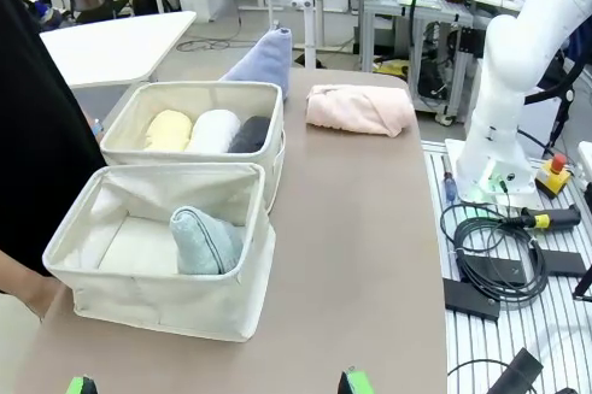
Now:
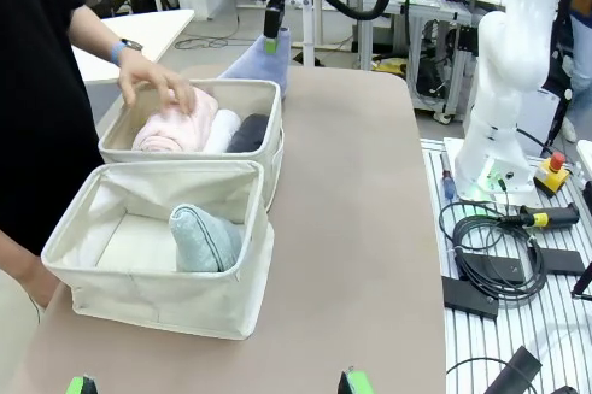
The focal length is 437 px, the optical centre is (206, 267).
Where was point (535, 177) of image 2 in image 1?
[537, 179]
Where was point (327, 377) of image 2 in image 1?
[328, 378]
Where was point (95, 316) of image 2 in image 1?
[97, 318]
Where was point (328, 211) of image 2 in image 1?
[329, 213]
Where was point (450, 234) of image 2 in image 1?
[451, 236]
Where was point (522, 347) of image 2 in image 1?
[523, 349]
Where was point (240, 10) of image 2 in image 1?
[242, 12]
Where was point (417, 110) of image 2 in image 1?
[419, 111]
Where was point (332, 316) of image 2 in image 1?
[333, 318]
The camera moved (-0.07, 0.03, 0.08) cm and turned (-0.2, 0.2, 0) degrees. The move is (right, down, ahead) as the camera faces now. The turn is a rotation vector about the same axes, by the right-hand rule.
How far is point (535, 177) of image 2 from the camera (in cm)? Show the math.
Match in image 1: (537, 179)
Lens distortion: too large to triangulate
Depth by eye ≈ 85.1 cm
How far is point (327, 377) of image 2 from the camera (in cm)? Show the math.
Match in image 1: (328, 378)
Lens distortion: too large to triangulate
Depth by eye ≈ 53.3 cm
